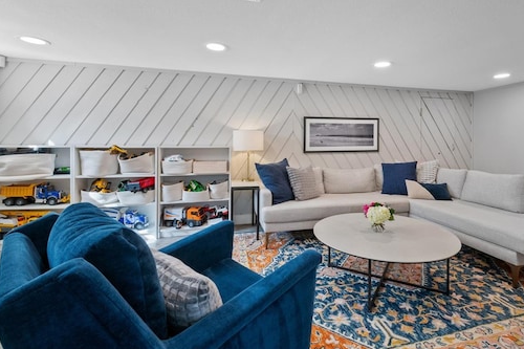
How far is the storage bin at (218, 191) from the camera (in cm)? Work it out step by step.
Edges: (208, 189), (228, 189)
Physical size ≈ 25.6 cm
Size in pixels = 228 - 208 = 20 px
Focal length ≈ 270 px
Distance from the camera = focal length × physical size / size in pixels = 270 × 25.6 / 20 = 345.6 cm
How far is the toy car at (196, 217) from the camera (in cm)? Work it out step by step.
Edges: (184, 217), (208, 217)
Physical size ≈ 29.8 cm
Size in pixels = 208 - 184 = 24 px
Distance from the camera = focal length × physical size / size in pixels = 270 × 29.8 / 24 = 335.2 cm
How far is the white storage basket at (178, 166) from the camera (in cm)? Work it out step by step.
Edges: (161, 168), (192, 167)
Physical size ≈ 36.8 cm
Size in pixels = √((192 - 161)² + (168 - 167)²) = 31 px
Distance from the camera = focal length × physical size / size in pixels = 270 × 36.8 / 31 = 320.5 cm
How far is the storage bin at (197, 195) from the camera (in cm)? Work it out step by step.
Edges: (182, 196), (209, 196)
Physical size ≈ 33.6 cm
Size in pixels = 209 - 182 = 27 px
Distance from the camera = focal length × physical size / size in pixels = 270 × 33.6 / 27 = 336.0 cm
